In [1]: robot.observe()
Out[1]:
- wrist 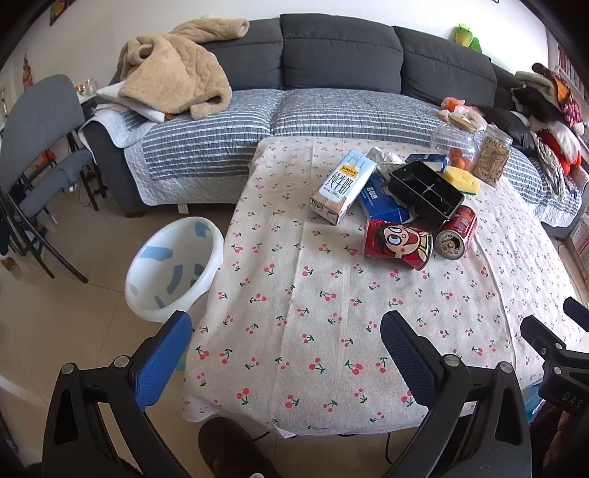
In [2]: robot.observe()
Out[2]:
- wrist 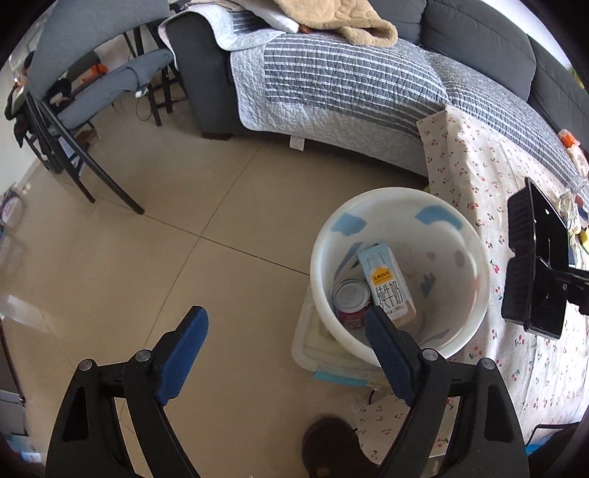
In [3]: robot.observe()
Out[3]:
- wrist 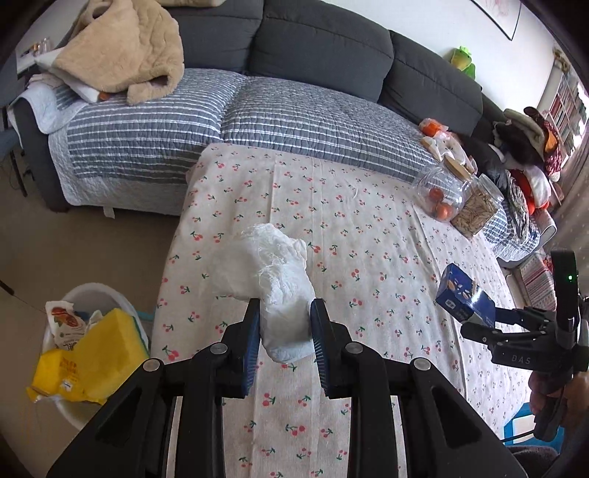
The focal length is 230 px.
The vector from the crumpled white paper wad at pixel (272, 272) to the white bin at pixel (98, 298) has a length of 25 centimeters.
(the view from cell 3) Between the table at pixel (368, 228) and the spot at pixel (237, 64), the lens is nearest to the table at pixel (368, 228).
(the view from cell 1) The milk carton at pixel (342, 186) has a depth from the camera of 30 centimeters.
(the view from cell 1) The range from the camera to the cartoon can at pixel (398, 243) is 24 centimeters.
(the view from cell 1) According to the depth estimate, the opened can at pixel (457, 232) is 24 centimeters from the camera.
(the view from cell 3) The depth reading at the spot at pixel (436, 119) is 76 centimeters.
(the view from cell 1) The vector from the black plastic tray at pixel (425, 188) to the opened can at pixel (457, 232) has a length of 10 centimeters.
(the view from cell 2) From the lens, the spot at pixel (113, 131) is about 97 centimeters away.
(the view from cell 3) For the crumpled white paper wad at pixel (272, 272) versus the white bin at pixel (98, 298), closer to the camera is the crumpled white paper wad.
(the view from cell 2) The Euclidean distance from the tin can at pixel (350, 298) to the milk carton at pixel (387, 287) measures 5 centimeters.
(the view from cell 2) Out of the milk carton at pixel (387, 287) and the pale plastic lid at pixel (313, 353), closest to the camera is the milk carton.
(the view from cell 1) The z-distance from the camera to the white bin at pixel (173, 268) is 41 centimeters.
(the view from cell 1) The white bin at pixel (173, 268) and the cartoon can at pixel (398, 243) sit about 40 centimeters from each other.
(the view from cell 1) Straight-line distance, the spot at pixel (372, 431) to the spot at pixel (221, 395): 15 centimeters.
